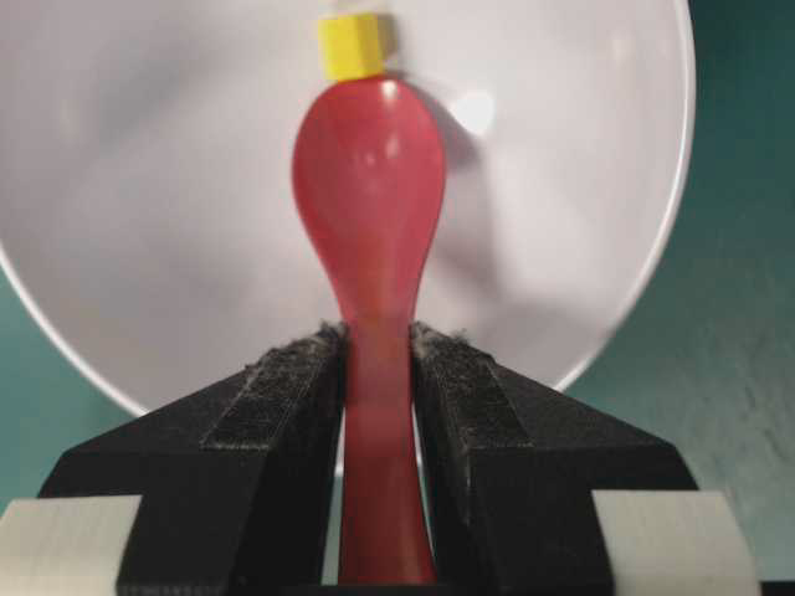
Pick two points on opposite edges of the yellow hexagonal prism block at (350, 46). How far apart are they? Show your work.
Actual size ≈ 1.4 cm
Endpoints: (322, 51), (379, 42)
Size in the image = √((379 - 322)² + (51 - 42)²) = 58 px
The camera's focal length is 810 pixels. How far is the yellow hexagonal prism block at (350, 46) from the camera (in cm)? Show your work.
Distance from the camera = focal length · actual size / size in the image = 810 · 1.4 / 58 = 19.6 cm
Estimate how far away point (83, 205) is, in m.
0.197
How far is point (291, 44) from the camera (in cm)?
20.8
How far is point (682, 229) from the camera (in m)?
0.216
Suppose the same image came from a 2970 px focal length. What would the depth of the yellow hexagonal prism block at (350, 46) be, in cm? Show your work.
Distance from the camera = focal length · actual size / size in the image = 2970 · 1.4 / 58 = 71.7 cm
